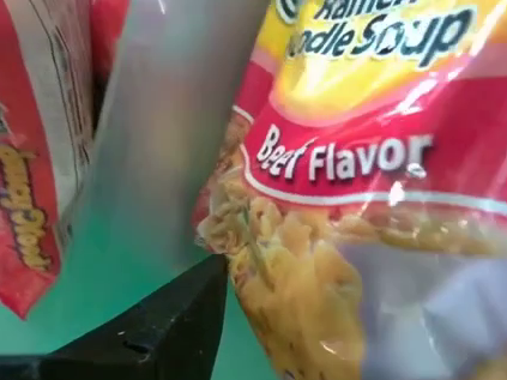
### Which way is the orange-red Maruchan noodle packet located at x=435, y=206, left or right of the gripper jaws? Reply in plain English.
The orange-red Maruchan noodle packet located at x=435, y=206 is positioned to the gripper's right.

